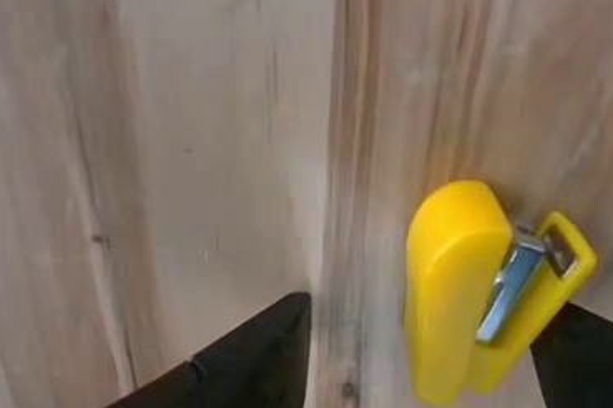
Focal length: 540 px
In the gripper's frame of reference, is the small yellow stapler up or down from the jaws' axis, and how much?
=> up 20 millimetres
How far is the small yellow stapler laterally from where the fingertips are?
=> right 10 millimetres
